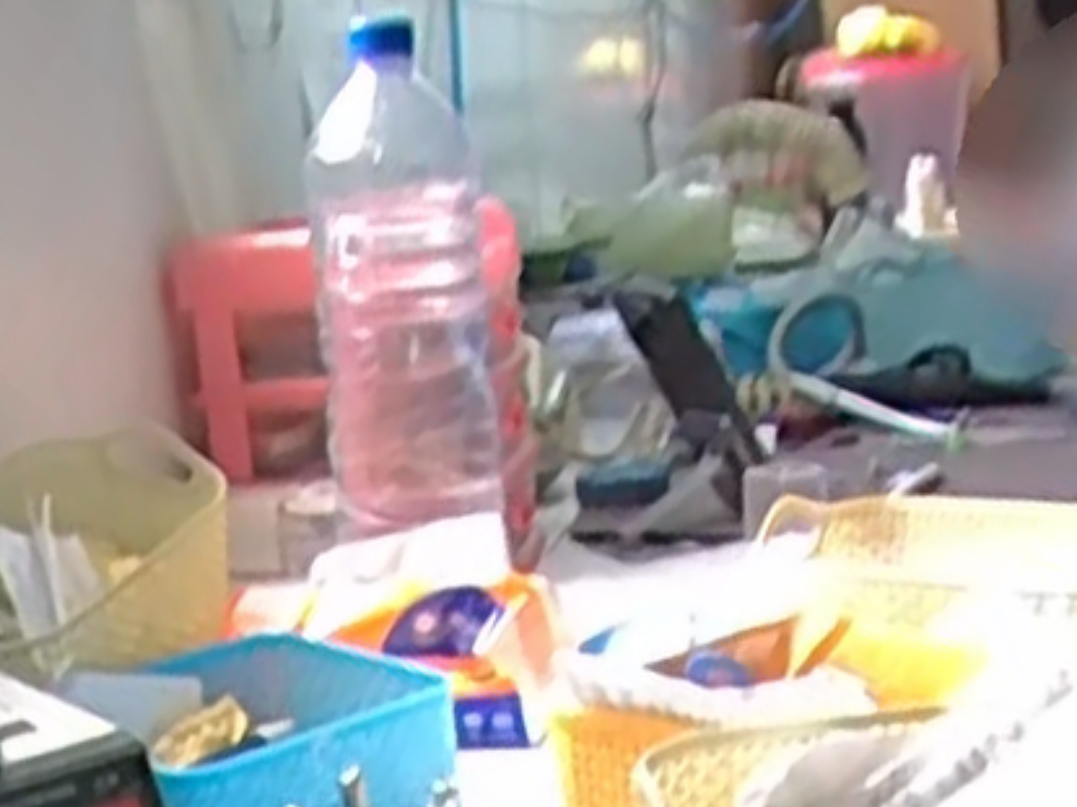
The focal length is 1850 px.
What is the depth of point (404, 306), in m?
0.87
